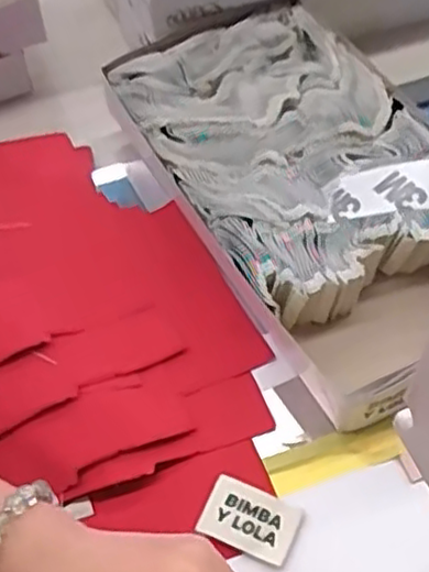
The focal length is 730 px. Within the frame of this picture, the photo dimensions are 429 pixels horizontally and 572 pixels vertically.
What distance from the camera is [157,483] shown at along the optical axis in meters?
0.383

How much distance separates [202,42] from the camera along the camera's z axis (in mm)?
561

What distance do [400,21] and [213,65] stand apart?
19.5 cm

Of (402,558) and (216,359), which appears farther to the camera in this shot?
(216,359)

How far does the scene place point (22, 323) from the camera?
0.410 metres

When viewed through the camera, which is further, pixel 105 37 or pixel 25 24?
pixel 105 37

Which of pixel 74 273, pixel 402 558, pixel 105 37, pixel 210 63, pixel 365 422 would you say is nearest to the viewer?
pixel 402 558

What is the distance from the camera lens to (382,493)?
0.382 m

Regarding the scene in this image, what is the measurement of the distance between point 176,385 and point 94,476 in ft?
0.244

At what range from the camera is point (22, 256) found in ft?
1.471

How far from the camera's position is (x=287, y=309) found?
429 mm

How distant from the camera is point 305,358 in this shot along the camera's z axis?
1.433ft

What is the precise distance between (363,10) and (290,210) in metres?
0.257

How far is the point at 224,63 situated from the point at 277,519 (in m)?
0.332

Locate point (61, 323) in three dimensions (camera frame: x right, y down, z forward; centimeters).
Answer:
(-8.9, 2.2, 42.0)

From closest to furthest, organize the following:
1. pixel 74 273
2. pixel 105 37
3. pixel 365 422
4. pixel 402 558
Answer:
pixel 402 558 < pixel 365 422 < pixel 74 273 < pixel 105 37

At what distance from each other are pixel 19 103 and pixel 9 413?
31.3cm

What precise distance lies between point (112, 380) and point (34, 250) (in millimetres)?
103

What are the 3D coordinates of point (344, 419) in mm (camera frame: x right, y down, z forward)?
(72, 75, 404)

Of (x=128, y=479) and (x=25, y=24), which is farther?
(x=25, y=24)

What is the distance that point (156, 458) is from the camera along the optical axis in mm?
387

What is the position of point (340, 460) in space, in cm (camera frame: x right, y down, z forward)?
(6.9, 9.6, 39.5)

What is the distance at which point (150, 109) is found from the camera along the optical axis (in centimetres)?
51.7
